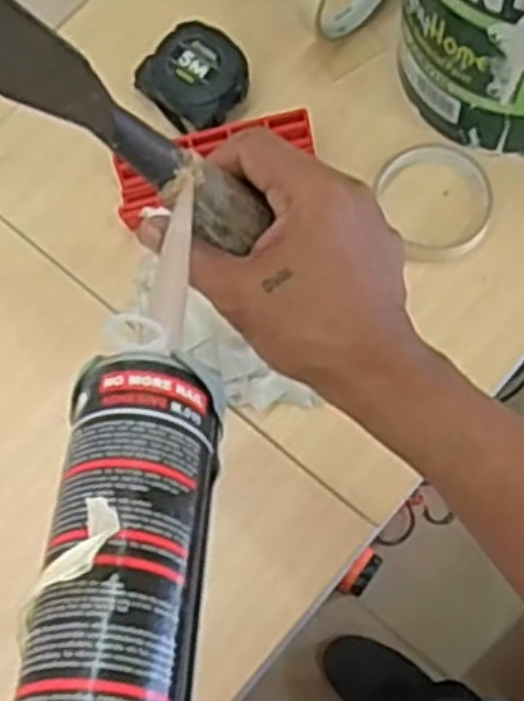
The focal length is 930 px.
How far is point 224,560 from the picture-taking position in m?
0.601

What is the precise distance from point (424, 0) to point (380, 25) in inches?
4.57

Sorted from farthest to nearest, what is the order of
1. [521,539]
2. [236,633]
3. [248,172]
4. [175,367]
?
[236,633]
[248,172]
[521,539]
[175,367]

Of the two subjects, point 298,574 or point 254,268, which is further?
point 298,574

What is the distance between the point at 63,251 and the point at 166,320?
347 millimetres

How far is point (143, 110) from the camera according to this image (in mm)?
697

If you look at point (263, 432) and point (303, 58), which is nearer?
point (263, 432)

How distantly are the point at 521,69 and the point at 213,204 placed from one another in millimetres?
275

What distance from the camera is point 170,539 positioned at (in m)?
0.275

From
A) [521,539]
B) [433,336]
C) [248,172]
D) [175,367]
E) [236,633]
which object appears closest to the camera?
[175,367]

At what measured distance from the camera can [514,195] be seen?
65.6 centimetres

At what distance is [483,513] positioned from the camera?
0.382 m

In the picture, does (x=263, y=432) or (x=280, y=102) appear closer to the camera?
(x=263, y=432)

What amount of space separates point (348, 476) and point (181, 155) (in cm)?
28.0

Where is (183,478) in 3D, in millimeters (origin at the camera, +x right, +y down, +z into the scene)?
(-25, 40, 290)

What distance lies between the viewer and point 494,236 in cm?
64.7

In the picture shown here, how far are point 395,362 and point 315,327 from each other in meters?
0.037

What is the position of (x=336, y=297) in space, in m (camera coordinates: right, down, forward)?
(0.031, -0.022, 0.393)

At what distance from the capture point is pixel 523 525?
1.222ft

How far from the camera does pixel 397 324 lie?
0.407m

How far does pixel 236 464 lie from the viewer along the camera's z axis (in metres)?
0.617

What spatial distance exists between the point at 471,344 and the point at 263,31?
296mm

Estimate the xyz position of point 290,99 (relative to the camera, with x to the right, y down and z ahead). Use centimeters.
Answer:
(2.1, -18.2, 69.4)
